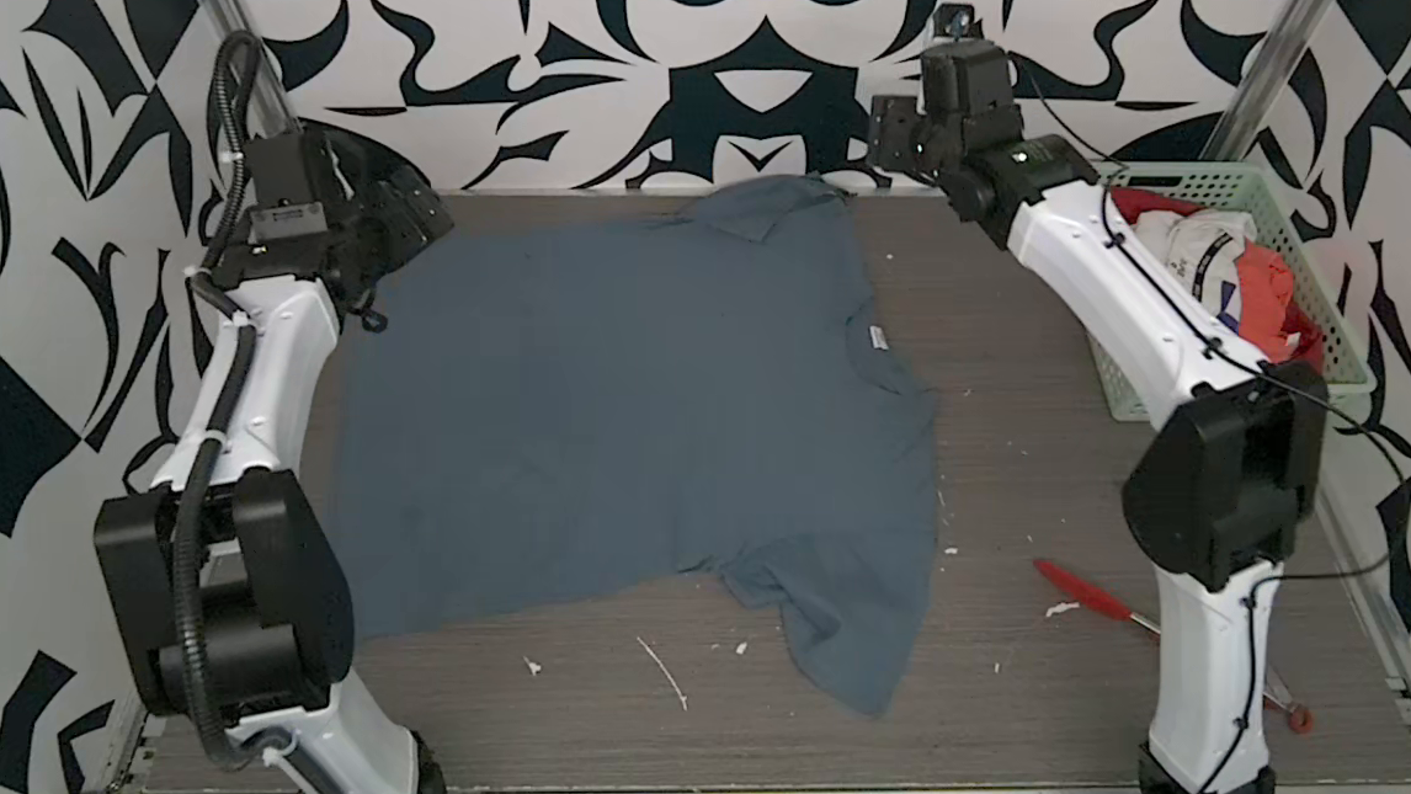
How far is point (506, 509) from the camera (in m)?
0.94
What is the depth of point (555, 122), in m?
1.19
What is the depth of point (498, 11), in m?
1.08
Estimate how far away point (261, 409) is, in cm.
51.7
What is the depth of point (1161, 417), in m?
0.56
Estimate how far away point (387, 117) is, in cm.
117.7
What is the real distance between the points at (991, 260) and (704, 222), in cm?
36.4
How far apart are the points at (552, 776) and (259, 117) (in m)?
0.83
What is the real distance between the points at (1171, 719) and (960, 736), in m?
0.21
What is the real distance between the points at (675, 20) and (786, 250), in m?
0.31
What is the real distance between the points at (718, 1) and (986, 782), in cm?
82.7
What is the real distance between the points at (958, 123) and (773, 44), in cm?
46.1
